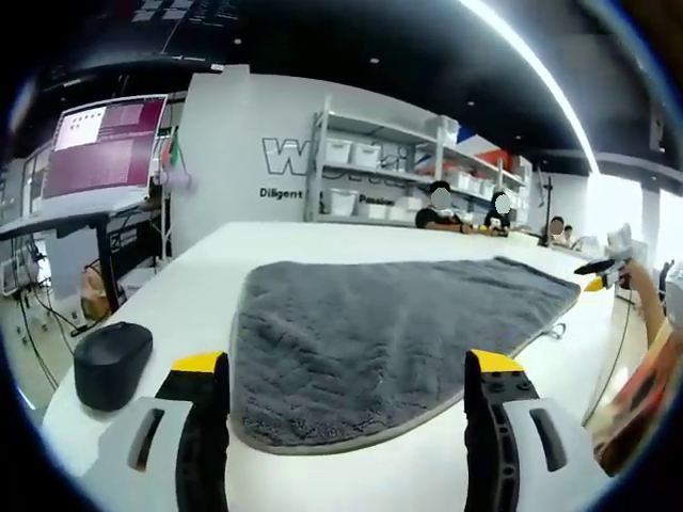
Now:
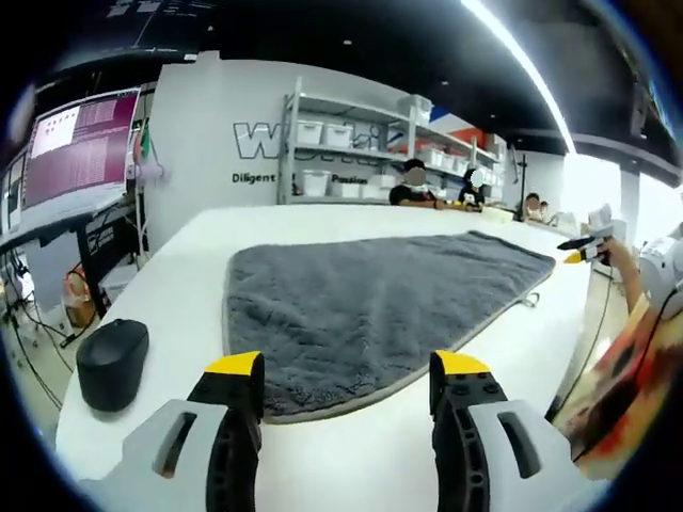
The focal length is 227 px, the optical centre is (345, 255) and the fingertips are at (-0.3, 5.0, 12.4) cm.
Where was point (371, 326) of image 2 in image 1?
[389, 358]
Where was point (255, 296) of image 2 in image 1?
[268, 314]
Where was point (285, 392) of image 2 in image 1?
[286, 422]
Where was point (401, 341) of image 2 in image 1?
[419, 376]
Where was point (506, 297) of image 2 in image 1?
[531, 327]
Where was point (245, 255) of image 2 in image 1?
[265, 271]
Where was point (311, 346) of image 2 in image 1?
[321, 374]
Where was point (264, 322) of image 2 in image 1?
[274, 344]
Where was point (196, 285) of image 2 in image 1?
[210, 298]
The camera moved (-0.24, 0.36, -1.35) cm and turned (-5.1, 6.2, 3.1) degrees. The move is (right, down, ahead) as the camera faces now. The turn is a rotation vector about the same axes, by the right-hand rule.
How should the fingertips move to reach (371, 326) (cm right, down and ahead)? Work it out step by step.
Match in image 1: (389, 358)
Lens distortion: small
Without the rotation = (389, 358) rotated by (5.1, -6.2, -3.1) degrees = (368, 331)
Parallax in y = 331 - 326 = 5 px, too small to triangulate
Depth ≈ 19.2 cm
Right of the camera ≈ 2.3 cm
Down from the camera ≈ 6.3 cm
Offset = (right, down, depth) - fingertips = (2.3, 6.3, 19.2) - (-0.3, 5.0, 12.4) = (2.6, 1.3, 6.8) cm
Would the fingertips close on that exact spot? no
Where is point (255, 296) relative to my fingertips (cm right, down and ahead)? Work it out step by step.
Match in image 1: (268, 314)
Lens distortion: too large to triangulate
Depth ≈ 21.8 cm
Right of the camera ≈ -9.3 cm
Down from the camera ≈ 4.2 cm
Offset = (right, down, depth) - fingertips = (-9.3, 4.2, 21.8) - (-0.3, 5.0, 12.4) = (-9.0, -0.8, 9.4) cm
Would the fingertips close on that exact spot? no
